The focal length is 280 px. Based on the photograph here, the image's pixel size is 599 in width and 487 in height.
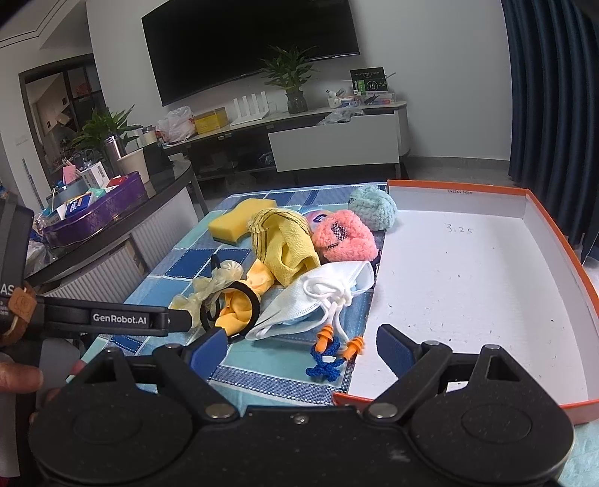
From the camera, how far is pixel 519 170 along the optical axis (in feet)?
3.741

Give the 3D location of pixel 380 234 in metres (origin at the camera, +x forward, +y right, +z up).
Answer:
(0.351, 0.101, 0.035)

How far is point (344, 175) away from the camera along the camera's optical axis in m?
1.469

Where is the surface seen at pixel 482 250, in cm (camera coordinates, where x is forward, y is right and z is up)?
(28.1, 21.3, 1.3)

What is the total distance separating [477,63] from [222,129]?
1.527 meters

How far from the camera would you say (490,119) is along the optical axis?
119.7 centimetres

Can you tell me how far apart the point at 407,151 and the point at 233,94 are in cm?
111.0

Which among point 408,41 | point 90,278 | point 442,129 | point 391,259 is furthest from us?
point 442,129

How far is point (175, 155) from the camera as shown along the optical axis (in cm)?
147.6

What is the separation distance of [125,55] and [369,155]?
207.9 cm

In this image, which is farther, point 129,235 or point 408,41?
point 408,41

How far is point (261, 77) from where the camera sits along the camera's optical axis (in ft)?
4.521

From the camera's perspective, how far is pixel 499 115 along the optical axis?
3.798 feet

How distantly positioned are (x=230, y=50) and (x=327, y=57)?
0.579 m

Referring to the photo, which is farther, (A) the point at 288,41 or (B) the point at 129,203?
(A) the point at 288,41

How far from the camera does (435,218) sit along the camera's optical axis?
1.144 feet

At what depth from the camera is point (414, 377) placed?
68 mm
